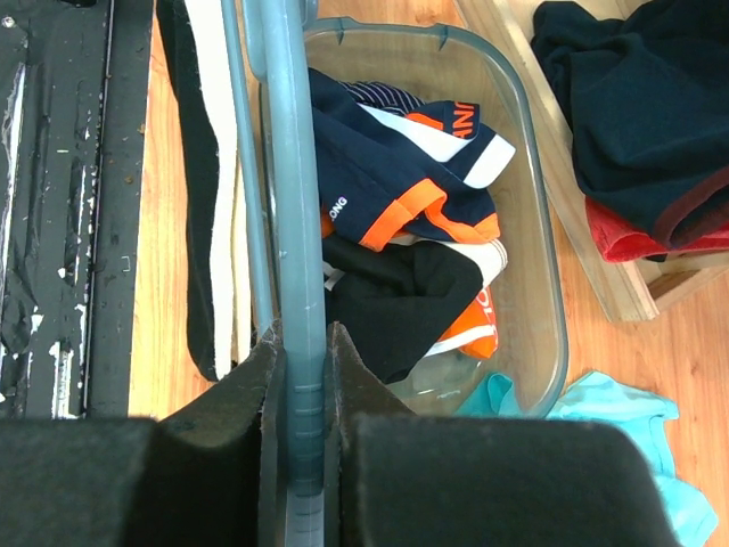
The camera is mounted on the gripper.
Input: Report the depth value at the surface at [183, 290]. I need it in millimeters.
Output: It's about 418mm away.
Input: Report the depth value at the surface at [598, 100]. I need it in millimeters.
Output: It's about 460mm away.
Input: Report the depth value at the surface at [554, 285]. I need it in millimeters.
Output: It's about 445mm away.
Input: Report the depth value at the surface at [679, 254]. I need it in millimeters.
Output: It's about 557mm away.
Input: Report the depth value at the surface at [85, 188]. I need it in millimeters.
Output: It's about 403mm away.
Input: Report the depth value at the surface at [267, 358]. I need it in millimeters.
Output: It's about 109mm away.
